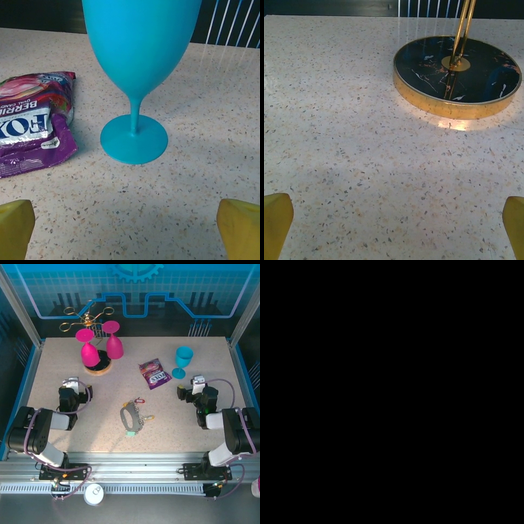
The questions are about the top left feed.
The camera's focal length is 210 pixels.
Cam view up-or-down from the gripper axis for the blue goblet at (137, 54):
Up.
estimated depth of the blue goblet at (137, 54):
5.3 in.
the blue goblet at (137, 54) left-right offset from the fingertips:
Right 0.3 in.
